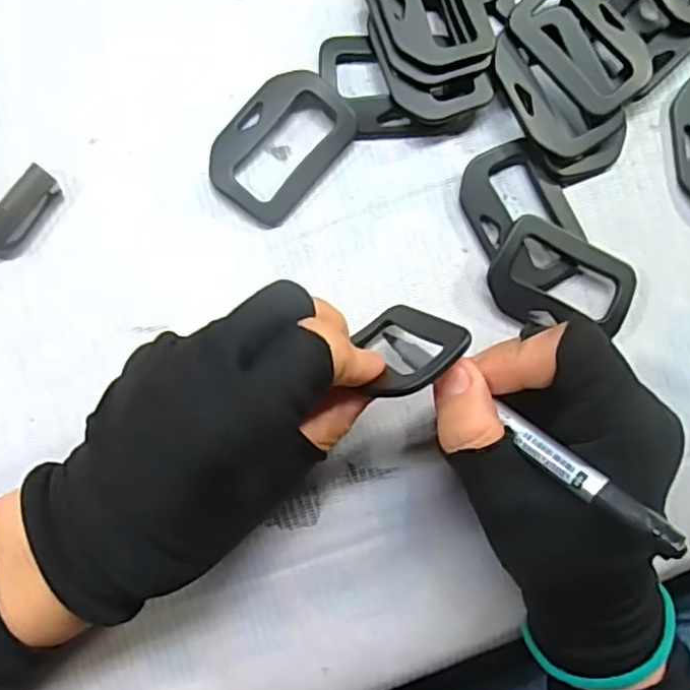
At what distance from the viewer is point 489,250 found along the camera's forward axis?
28.0 centimetres

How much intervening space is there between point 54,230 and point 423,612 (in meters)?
0.214

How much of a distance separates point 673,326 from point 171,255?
21.6 cm

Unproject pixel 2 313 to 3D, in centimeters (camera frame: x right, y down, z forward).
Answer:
(-13.5, -1.2, 25.2)

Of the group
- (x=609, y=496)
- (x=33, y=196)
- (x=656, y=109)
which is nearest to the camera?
(x=609, y=496)

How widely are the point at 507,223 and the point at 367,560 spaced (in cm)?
15.1

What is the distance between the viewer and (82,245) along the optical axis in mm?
258

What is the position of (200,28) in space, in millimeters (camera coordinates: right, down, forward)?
(-60, -131, 270)

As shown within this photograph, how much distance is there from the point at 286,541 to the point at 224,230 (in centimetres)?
12.8

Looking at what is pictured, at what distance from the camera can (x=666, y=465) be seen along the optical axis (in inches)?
8.73

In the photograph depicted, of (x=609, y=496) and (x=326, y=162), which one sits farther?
(x=326, y=162)

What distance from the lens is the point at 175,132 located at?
0.870 feet

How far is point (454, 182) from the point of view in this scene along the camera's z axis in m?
0.280

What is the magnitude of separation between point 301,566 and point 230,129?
179 mm

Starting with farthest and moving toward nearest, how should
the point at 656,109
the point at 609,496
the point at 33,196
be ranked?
the point at 656,109 > the point at 33,196 > the point at 609,496

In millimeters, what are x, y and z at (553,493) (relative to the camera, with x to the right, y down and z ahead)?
(66, 47, 213)

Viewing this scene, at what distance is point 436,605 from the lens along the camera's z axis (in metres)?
0.271

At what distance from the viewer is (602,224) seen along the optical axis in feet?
0.947

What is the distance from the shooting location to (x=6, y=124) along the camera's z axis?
25.5 cm

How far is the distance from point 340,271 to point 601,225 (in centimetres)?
11.5

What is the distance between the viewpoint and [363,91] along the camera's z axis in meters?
0.278

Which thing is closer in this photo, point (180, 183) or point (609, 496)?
point (609, 496)

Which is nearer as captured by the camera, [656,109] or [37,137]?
[37,137]
